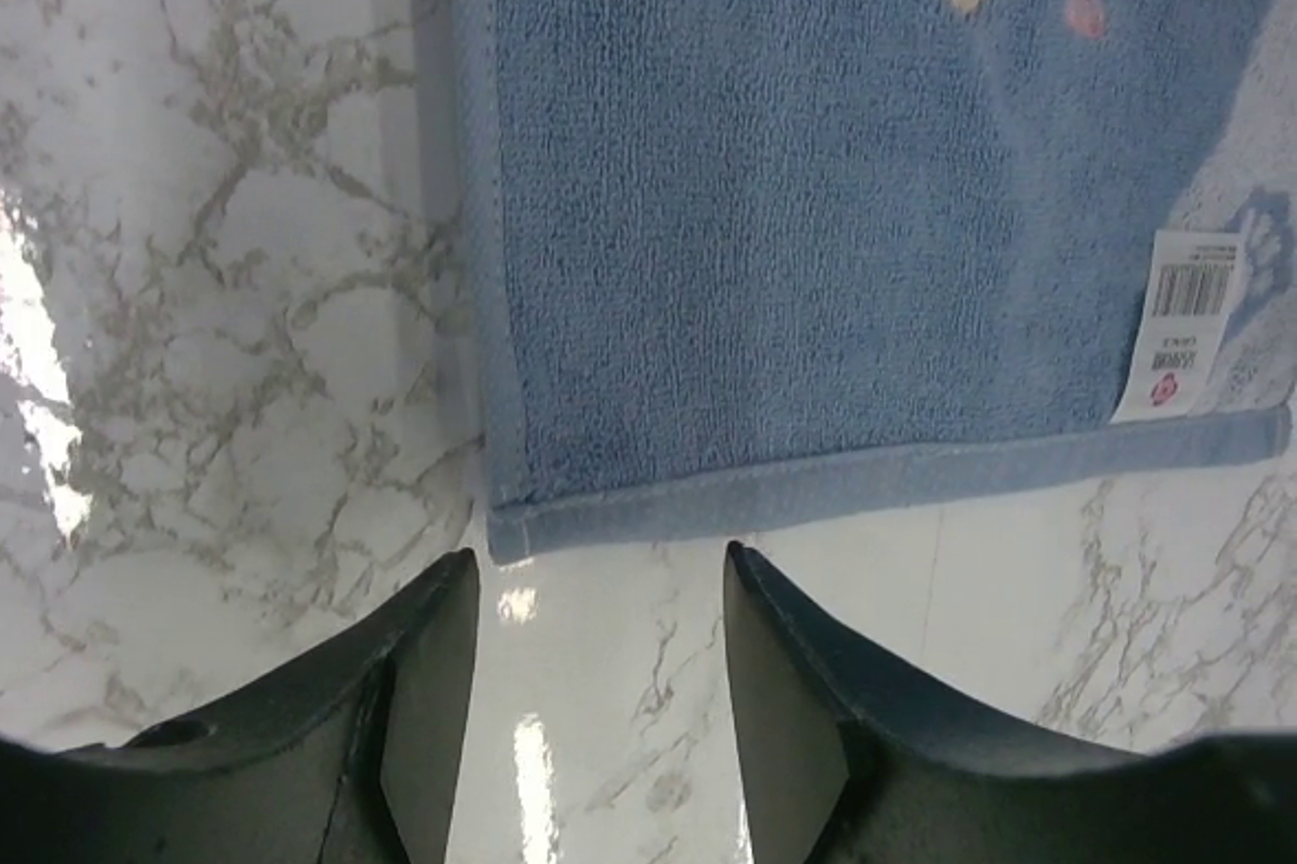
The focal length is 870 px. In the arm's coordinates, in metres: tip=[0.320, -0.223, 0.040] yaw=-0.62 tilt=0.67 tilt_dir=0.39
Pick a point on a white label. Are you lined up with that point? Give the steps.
White label: pixel (1192, 291)
Spot straight below the gripper: (563, 537)
Gap right in the picture ~ 0.182 m
Gap up in the picture ~ 0.036 m
Picture right, in the arm's axes = (cos(yaw), sin(yaw)) = (cos(-0.62), sin(-0.62)) = (0.814, -0.581)
Picture up, in the arm's axes = (-sin(yaw), cos(yaw)) = (0.581, 0.814)
Move = gap right * picture right + gap up * picture up = 0.182 * (0.814, -0.581) + 0.036 * (0.581, 0.814) = (0.169, -0.076) m
Goal = tip + move = (0.320, -0.223) + (0.169, -0.076) = (0.489, -0.299) m
Length of the move = sqrt(0.169**2 + (-0.076)**2) = 0.185 m
Lined up (within 0.02 m)? 0.185 >= 0.02, so no
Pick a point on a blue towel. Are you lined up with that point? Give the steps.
Blue towel: pixel (816, 220)
Spot straight below the gripper: (563, 537)
Gap right in the picture ~ 0.062 m
Gap up in the picture ~ 0.055 m
Picture right, in the arm's axes = (cos(yaw), sin(yaw)) = (cos(-0.62), sin(-0.62)) = (0.814, -0.581)
Picture up, in the arm's axes = (-sin(yaw), cos(yaw)) = (0.581, 0.814)
Move = gap right * picture right + gap up * picture up = 0.062 * (0.814, -0.581) + 0.055 * (0.581, 0.814) = (0.082, 0.009) m
Goal = tip + move = (0.320, -0.223) + (0.082, 0.009) = (0.402, -0.214) m
Length of the move = sqrt(0.082**2 + 0.009**2) = 0.082 m
Lined up (within 0.02 m)? 0.082 >= 0.02, so no
